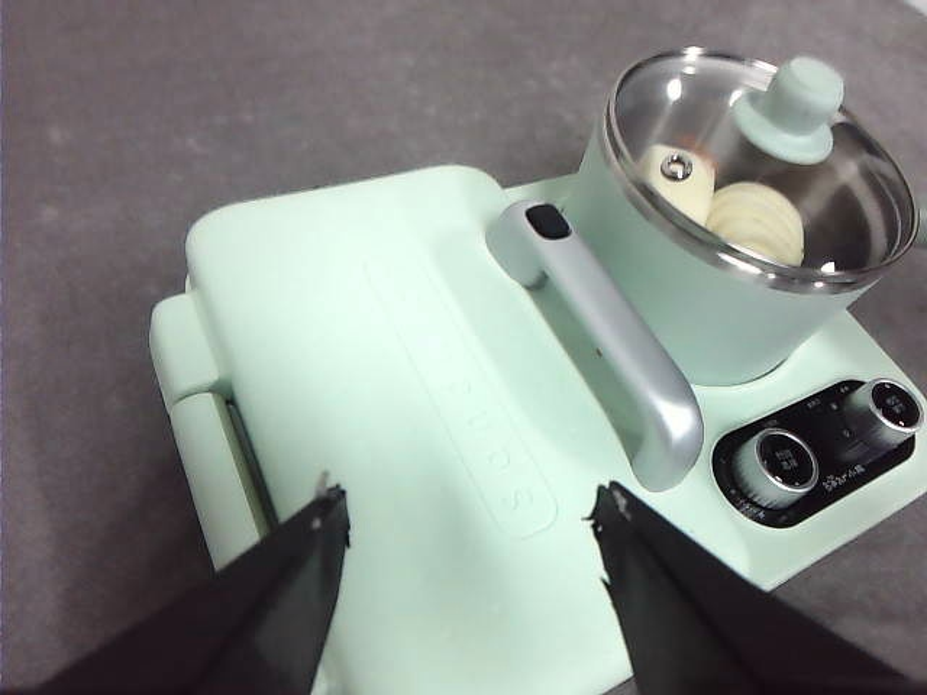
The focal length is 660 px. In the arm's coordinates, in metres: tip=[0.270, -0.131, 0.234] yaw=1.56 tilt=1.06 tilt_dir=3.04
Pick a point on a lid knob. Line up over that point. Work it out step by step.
Lid knob: pixel (784, 119)
Going straight down, the gripper lands at: (419, 675)
Gap right in the picture ~ 0.144 m
Gap up in the picture ~ 0.210 m
Picture right, in the arm's axes = (cos(yaw), sin(yaw)) = (cos(1.56), sin(1.56)) = (0.011, 1.000)
Picture up, in the arm's axes = (-sin(yaw), cos(yaw)) = (-1.000, 0.011)
Move = gap right * picture right + gap up * picture up = 0.144 * (0.011, 1.000) + 0.210 * (-1.000, 0.011) = (-0.208, 0.146) m
New position = tip + move = (0.270, -0.131) + (-0.208, 0.146) = (0.062, 0.015) m
Distance to move = sqrt((-0.208)**2 + 0.146**2) = 0.254 m
Lined up to begin with (within 0.02 m)? 0.254 >= 0.02, so no
